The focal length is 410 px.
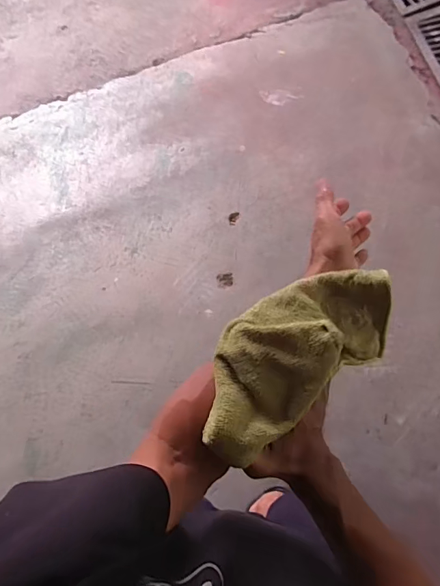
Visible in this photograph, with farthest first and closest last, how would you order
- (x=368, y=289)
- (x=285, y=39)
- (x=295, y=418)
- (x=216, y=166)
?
(x=285, y=39) > (x=216, y=166) > (x=368, y=289) > (x=295, y=418)

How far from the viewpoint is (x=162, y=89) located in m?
2.120

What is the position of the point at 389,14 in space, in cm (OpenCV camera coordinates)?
(93.0, -153.5, 227.2)

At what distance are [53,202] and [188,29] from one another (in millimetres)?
1310

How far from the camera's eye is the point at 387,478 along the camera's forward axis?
55.25 inches

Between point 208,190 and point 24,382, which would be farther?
point 208,190

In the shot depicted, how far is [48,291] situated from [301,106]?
1.449 metres

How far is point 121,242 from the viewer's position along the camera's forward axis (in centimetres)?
176.3

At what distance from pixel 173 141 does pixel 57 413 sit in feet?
4.316

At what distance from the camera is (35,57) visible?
2.276m

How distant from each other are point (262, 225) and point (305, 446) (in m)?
1.414

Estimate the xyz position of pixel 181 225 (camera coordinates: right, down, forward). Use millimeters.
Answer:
(-166, -290, 1780)

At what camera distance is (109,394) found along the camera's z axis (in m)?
1.524

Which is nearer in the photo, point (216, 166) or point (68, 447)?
point (68, 447)

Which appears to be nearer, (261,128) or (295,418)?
(295,418)

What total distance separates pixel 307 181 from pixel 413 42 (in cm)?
116.4

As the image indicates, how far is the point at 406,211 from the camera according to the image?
1705mm

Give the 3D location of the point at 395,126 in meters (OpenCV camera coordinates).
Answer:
(0.807, -0.766, 1.902)

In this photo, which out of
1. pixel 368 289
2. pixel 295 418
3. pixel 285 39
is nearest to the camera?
pixel 295 418

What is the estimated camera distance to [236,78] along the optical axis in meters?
2.148

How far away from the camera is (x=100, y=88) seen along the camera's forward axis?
2.186 meters

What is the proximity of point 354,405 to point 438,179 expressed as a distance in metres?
1.042

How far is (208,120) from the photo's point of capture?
2.025 metres
